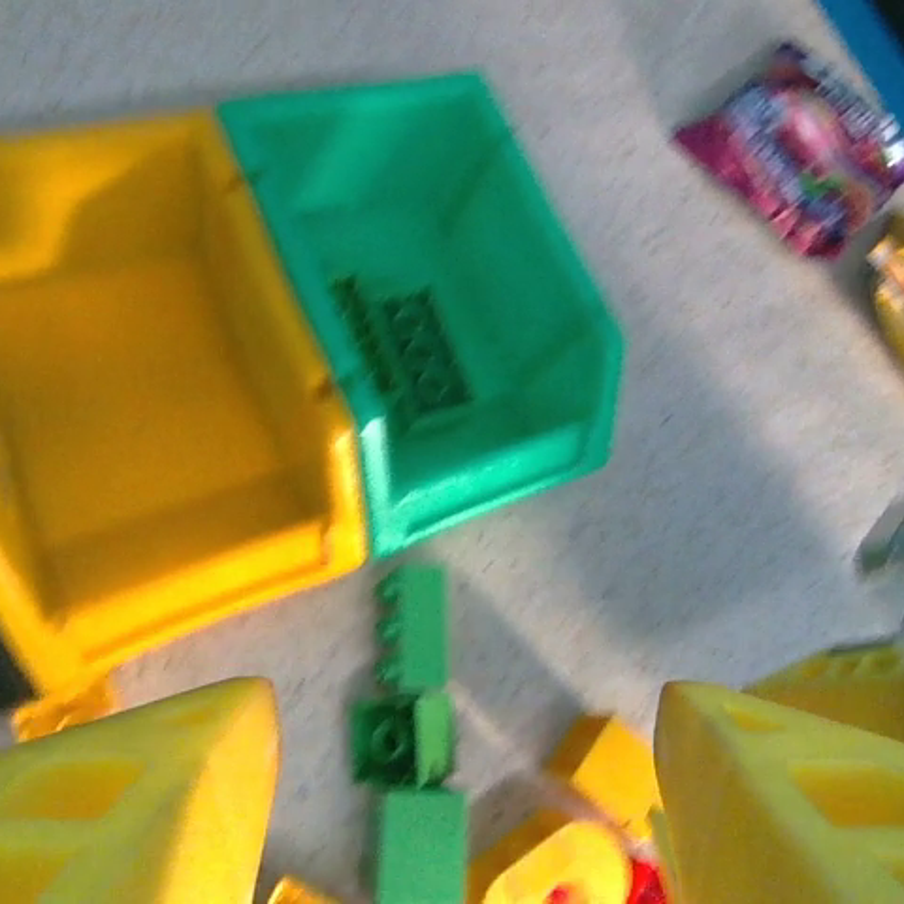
Give the true size of the green brick seen at column 411, row 629 along its longest axis. Round it.
Answer:
2 inches
Is the green brick seen at column 411, row 629's width under 0.4 inches?
Answer:
No
What is the distance between the camera and the yellow bin seen at column 130, row 419? Round it.
Answer:
12 inches
